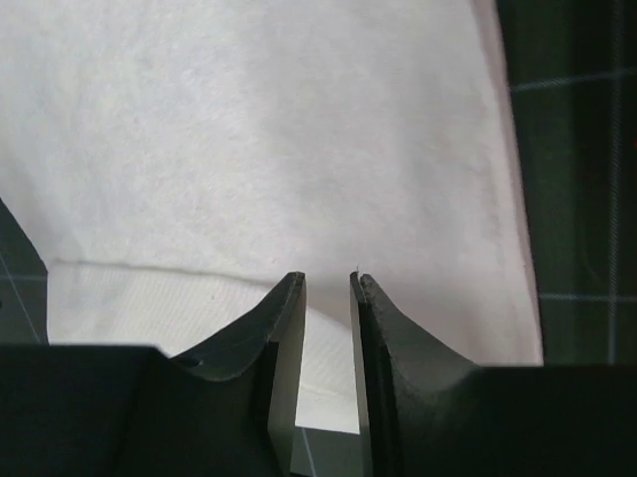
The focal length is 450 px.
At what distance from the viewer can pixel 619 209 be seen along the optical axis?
20.1 centimetres

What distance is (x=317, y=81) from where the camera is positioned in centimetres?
23.0

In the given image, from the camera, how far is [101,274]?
0.374 m

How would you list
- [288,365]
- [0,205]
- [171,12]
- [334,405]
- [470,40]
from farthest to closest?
[0,205] > [334,405] > [171,12] > [470,40] > [288,365]

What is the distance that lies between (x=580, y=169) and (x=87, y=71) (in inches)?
11.76

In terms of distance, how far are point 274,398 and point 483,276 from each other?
6.83 inches

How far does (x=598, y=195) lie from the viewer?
203 millimetres

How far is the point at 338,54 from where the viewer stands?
0.723ft

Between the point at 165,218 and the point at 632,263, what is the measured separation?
0.923ft

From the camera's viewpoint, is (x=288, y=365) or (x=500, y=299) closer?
(x=288, y=365)

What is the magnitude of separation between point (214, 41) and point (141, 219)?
145 mm

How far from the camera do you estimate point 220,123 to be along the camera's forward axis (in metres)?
0.267

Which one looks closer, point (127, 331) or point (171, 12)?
point (171, 12)

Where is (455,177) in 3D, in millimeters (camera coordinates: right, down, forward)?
(67, -30, 216)

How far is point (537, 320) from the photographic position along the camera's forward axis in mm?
232

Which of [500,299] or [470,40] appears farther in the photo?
[500,299]

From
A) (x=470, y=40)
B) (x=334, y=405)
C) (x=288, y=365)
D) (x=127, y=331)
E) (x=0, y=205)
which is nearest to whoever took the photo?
(x=288, y=365)

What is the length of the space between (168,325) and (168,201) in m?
0.102

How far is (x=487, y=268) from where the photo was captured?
227 mm

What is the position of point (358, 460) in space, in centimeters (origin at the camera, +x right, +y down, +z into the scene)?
(3.1, 16.9, 34.3)

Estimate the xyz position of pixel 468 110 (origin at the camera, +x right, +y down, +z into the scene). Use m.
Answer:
(0.069, -0.059, 0.203)

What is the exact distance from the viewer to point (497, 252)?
221 mm

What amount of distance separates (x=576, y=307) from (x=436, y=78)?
0.137m
